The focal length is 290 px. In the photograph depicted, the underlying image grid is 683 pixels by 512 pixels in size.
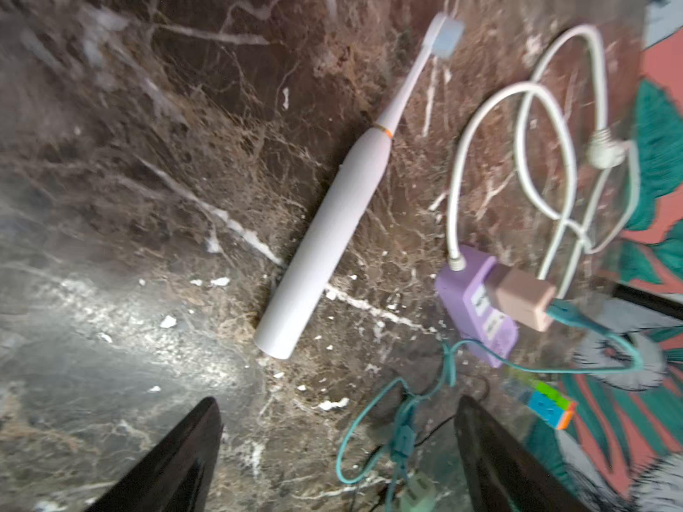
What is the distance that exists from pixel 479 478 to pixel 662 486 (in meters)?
0.845

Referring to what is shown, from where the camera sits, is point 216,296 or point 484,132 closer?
point 216,296

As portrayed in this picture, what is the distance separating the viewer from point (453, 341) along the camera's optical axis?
32.9 centimetres

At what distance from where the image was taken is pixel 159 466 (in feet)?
0.218

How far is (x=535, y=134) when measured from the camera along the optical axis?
296 mm

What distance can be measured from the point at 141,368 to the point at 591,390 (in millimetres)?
936

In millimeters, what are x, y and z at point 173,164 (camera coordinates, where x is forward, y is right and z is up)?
(125, -75, 38)

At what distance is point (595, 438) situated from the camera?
26.04 inches

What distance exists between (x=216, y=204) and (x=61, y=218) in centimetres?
5.8

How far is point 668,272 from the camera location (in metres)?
0.668

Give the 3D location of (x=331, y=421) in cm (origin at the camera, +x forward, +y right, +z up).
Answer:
(24.5, -0.9, -13.0)

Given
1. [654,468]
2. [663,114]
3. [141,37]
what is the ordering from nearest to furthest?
[141,37] < [663,114] < [654,468]

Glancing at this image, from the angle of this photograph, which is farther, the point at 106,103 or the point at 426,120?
the point at 426,120

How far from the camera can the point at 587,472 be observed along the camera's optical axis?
63.8cm

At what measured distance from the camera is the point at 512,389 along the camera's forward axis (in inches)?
19.93

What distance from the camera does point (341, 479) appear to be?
0.916ft

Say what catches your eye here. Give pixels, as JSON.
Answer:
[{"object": "thin teal charging cable", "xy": [572, 314]}]

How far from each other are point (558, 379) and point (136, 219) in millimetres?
872
